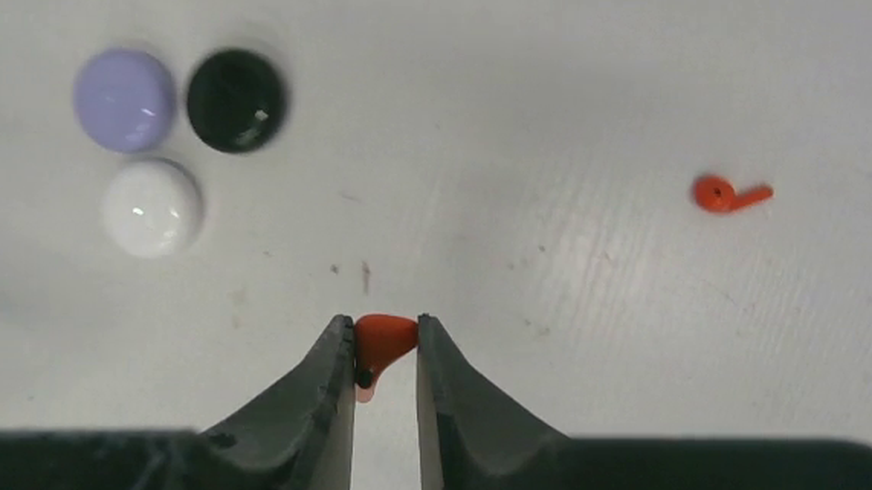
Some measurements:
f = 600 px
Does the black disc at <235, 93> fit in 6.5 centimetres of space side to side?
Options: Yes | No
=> Yes
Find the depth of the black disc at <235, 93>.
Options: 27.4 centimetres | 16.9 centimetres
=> 27.4 centimetres
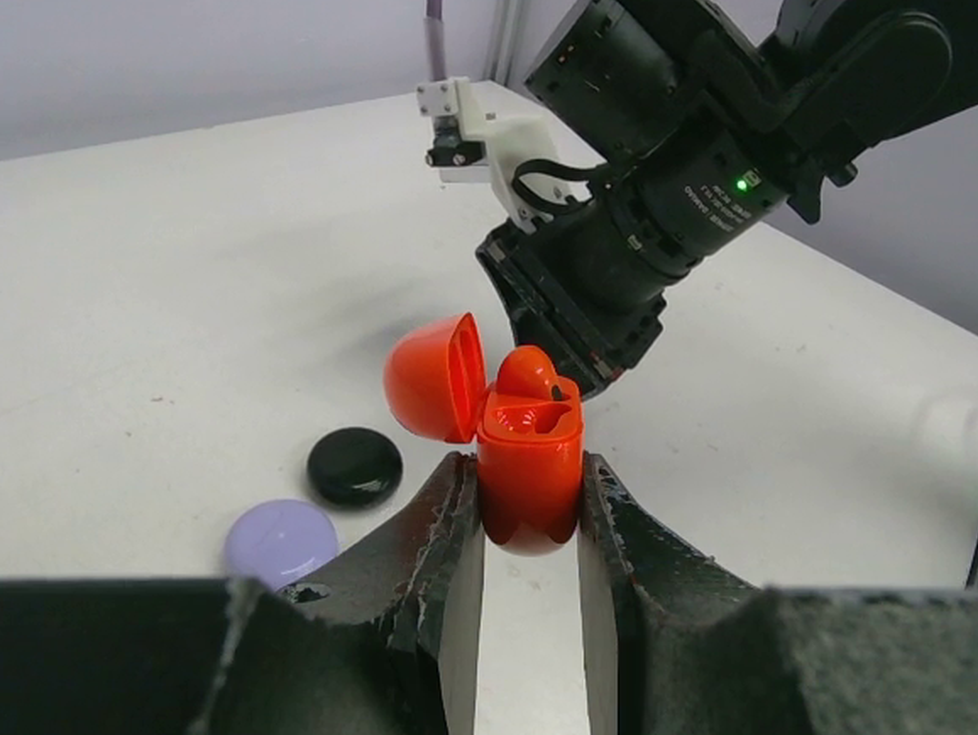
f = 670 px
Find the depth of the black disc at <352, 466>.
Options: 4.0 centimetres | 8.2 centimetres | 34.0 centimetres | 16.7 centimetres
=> 34.0 centimetres
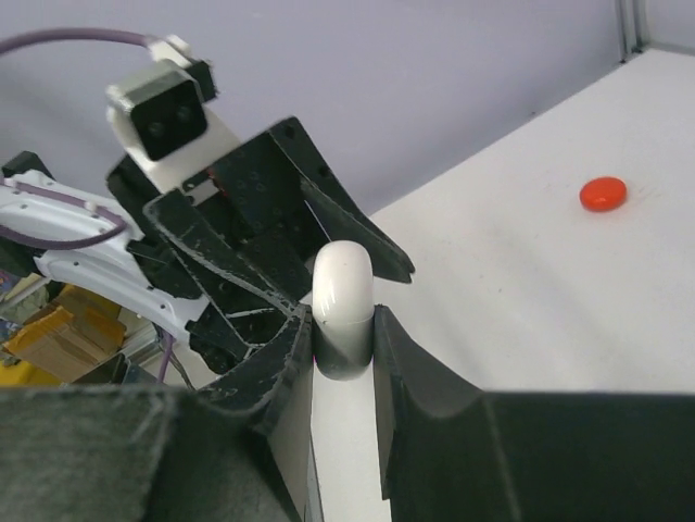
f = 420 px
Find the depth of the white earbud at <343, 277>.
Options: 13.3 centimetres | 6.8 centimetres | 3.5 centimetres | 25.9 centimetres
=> 13.3 centimetres
